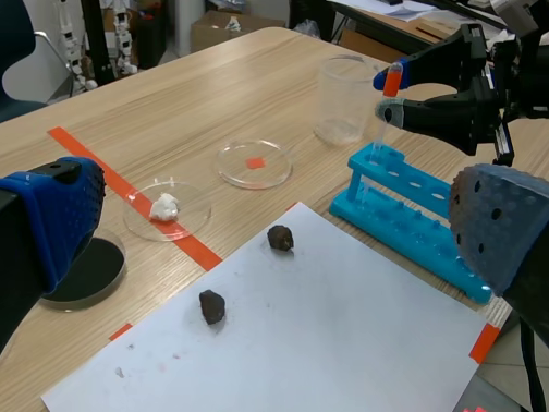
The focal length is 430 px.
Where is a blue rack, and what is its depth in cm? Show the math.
Pixel: (416, 235)
Edge pixels: (404, 254), (447, 183)
Span in the image = √((447 - 404)² + (254 - 183)²) = 83 px
Physical span ≈ 7.6 cm
Depth = focal length · physical span / span in the image = 430 · 7.6 / 83 = 39.4 cm
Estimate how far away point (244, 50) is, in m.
0.785
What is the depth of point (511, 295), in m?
0.089
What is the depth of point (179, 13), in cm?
230.1
